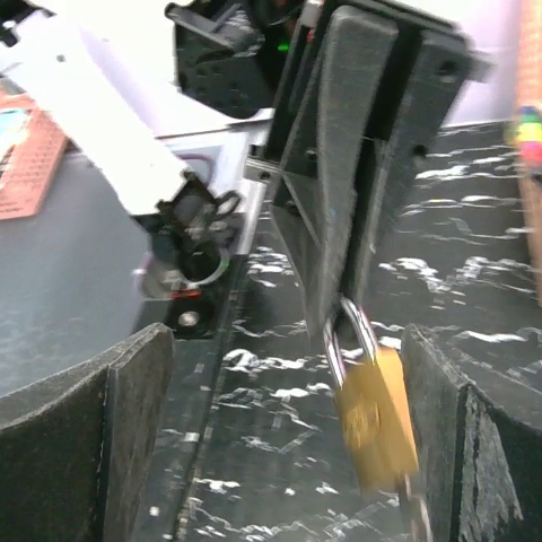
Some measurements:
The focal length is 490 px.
> What is the fingertip distance to the brass padlock seen at (372, 394) (inches)?
My estimate: 1.5 inches.
